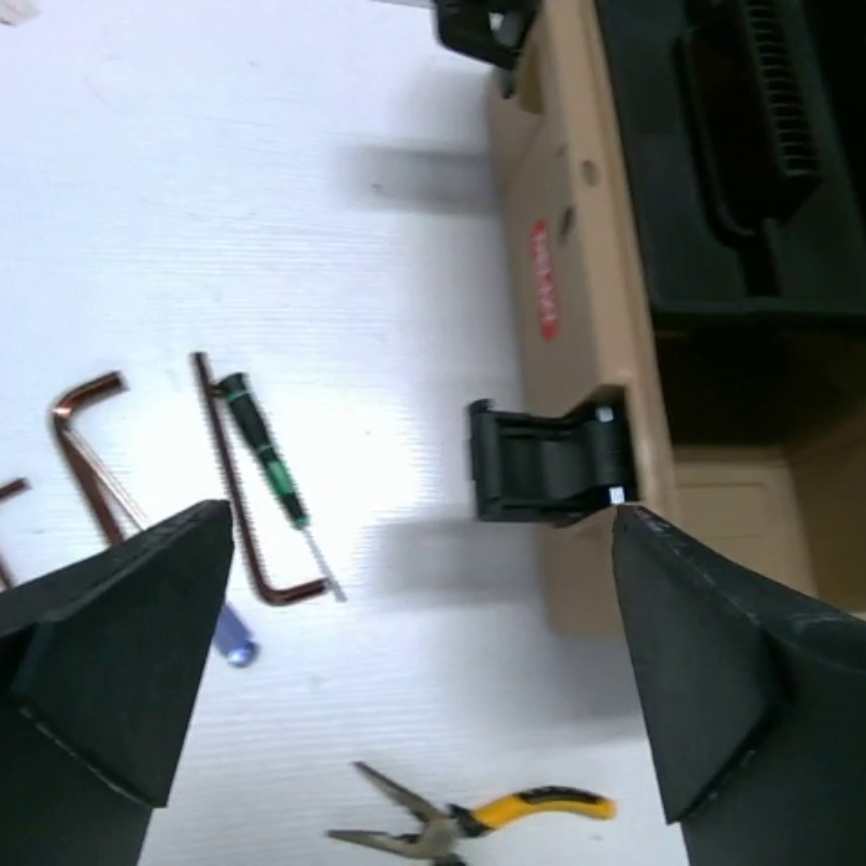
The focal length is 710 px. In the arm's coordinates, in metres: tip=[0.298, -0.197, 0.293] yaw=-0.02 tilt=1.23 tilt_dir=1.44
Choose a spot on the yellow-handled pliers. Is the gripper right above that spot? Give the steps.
Yellow-handled pliers: pixel (444, 829)
Where the gripper would land: (293, 618)
Error right in the picture: about 0.089 m
Error up in the picture: about -0.111 m
Picture right, in the arm's axes = (cos(yaw), sin(yaw)) = (cos(-0.02), sin(-0.02)) = (1.000, -0.020)
Picture up, in the arm's axes = (-sin(yaw), cos(yaw)) = (0.020, 1.000)
Move = error right * picture right + error up * picture up = 0.089 * (1.000, -0.020) + (-0.111) * (0.020, 1.000) = (0.087, -0.113) m
Target = tip + move = (0.298, -0.197) + (0.087, -0.113) = (0.385, -0.310) m
Distance to move = sqrt(0.087^2 + (-0.113)^2) = 0.143 m
Lined up (within 0.02 m)? 0.143 >= 0.02, so no
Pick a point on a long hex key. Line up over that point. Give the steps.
Long hex key: pixel (275, 596)
Where the gripper would land: (293, 618)
Error right in the picture: about -0.011 m
Error up in the picture: about 0.012 m
Picture right, in the arm's axes = (cos(yaw), sin(yaw)) = (cos(-0.02), sin(-0.02)) = (1.000, -0.020)
Picture up, in the arm's axes = (-sin(yaw), cos(yaw)) = (0.020, 1.000)
Move = error right * picture right + error up * picture up = -0.011 * (1.000, -0.020) + 0.012 * (0.020, 1.000) = (-0.011, 0.012) m
Target = tip + move = (0.298, -0.197) + (-0.011, 0.012) = (0.287, -0.185) m
Distance to move = sqrt((-0.011)^2 + 0.012^2) = 0.016 m
Lined up before moving (within 0.02 m)? 0.016 < 0.02, so yes
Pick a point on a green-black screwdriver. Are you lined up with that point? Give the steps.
Green-black screwdriver: pixel (235, 388)
Where the gripper would land: (293, 618)
Error right in the picture: about -0.045 m
Error up in the picture: about 0.130 m
Picture right, in the arm's axes = (cos(yaw), sin(yaw)) = (cos(-0.02), sin(-0.02)) = (1.000, -0.020)
Picture up, in the arm's axes = (-sin(yaw), cos(yaw)) = (0.020, 1.000)
Move = error right * picture right + error up * picture up = -0.045 * (1.000, -0.020) + 0.130 * (0.020, 1.000) = (-0.042, 0.131) m
Target = tip + move = (0.298, -0.197) + (-0.042, 0.131) = (0.256, -0.066) m
Distance to move = sqrt((-0.042)^2 + 0.131^2) = 0.138 m
Lined up (within 0.02 m)? 0.138 >= 0.02, so no
